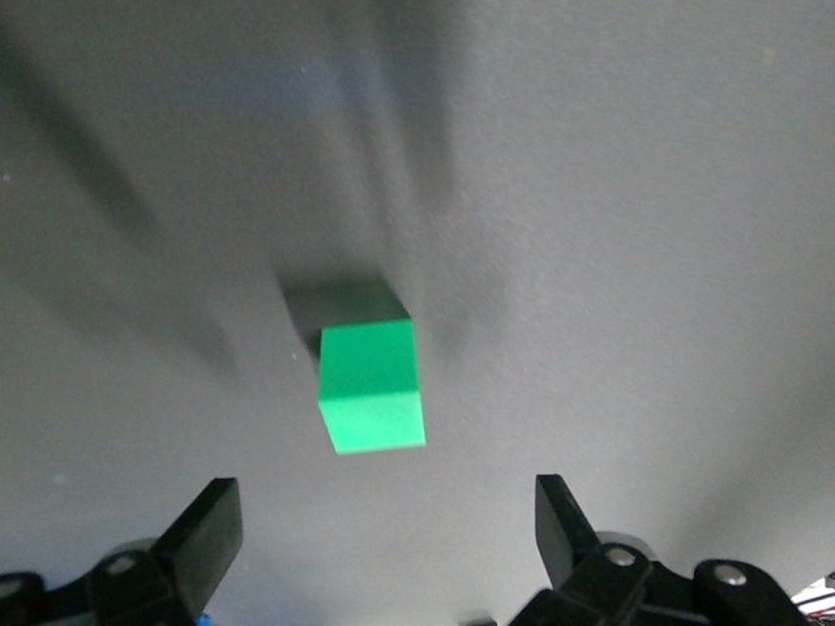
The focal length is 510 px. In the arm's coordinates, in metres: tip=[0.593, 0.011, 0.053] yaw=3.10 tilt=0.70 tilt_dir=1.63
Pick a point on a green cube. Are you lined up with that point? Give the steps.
Green cube: pixel (372, 387)
Spot straight below the gripper: (385, 429)
Gap right in the image ≈ -0.003 m
Gap up in the image ≈ 0.019 m
Image right, in the arm's axes = (cos(yaw), sin(yaw)) = (cos(3.10), sin(3.10)) = (-0.999, 0.042)
Image up, in the arm's axes = (-sin(yaw), cos(yaw)) = (-0.042, -0.999)
Move = gap right · image right + gap up · image up = -0.003 · (-0.999, 0.042) + 0.019 · (-0.042, -0.999) = (0.002, -0.019) m
Goal = tip + move = (0.593, 0.011) + (0.002, -0.019) = (0.595, -0.008) m
Distance to move = √(0.002² + (-0.019)²) = 0.019 m
Lined up (within 0.02 m)? 0.019 < 0.02, so yes
